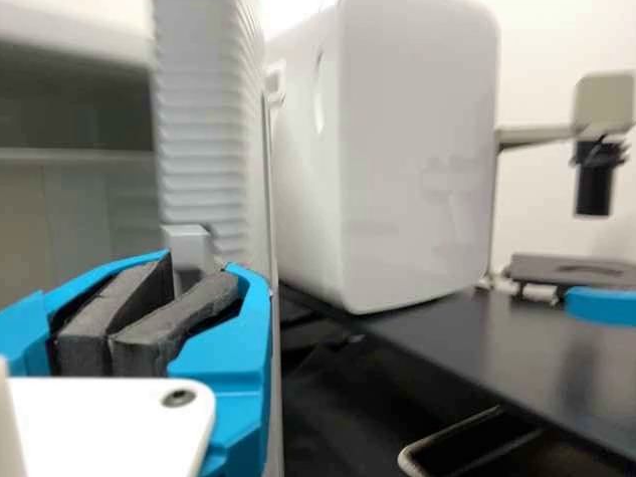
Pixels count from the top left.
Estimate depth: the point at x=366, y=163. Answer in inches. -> From the viewpoint of this photo, the point at x=366, y=163 is 18.3 inches away.
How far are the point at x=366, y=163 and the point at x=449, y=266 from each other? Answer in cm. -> Measured in 3D, the distance from the point at x=366, y=163 to the point at x=449, y=266 is 19.2 centimeters.
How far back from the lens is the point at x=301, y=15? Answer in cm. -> The z-distance from the camera to the point at x=301, y=15 is 46.5 centimeters.
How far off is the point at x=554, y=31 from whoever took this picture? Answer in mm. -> Seen from the camera, the point at x=554, y=31 lies at a depth of 1066 millimeters.
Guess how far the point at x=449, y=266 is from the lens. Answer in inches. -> The point at x=449, y=266 is at a depth of 22.4 inches.
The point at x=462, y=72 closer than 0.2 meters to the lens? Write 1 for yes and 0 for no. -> 0
